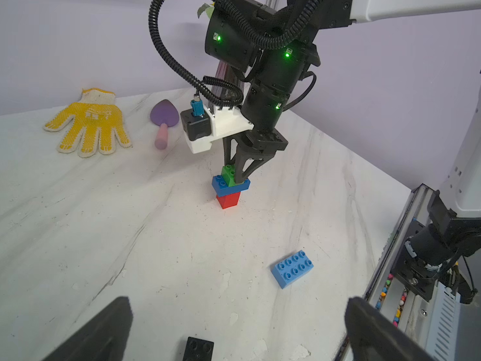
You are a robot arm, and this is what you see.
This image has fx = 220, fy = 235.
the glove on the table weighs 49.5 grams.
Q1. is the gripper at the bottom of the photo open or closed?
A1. it's open, with its two dark fingers spread apart.

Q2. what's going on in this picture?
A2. a black robot arm is reaching down to a small stack of toy bricks on a white marbled table, with a glove and a few other things lying around.

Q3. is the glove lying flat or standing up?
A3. lying flat

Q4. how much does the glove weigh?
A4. the glove weighs 49.5 grams.

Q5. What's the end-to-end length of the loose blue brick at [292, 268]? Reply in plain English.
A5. It measures roughly 67 mm.

